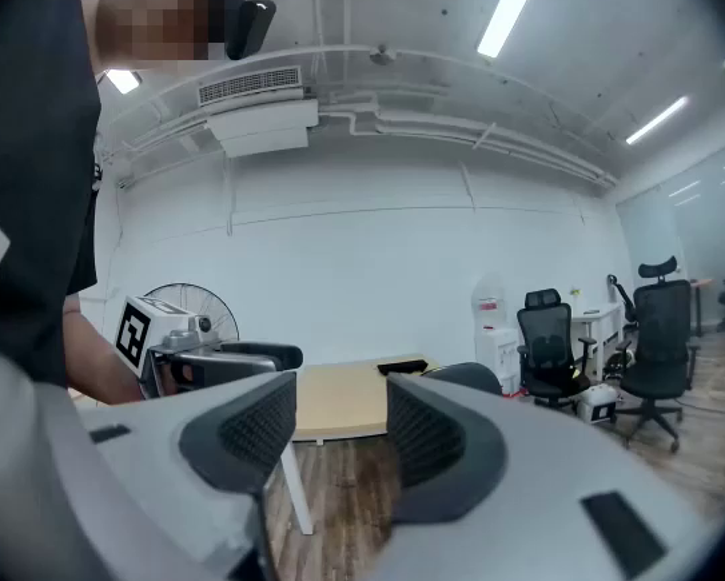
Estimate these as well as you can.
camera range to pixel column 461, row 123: 5.1 feet
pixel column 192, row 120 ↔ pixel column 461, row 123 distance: 8.9 feet
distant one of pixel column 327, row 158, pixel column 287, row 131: pixel column 327, row 158
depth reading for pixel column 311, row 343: 5.8 feet
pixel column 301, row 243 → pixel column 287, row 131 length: 3.7 feet
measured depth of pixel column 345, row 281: 6.1 feet
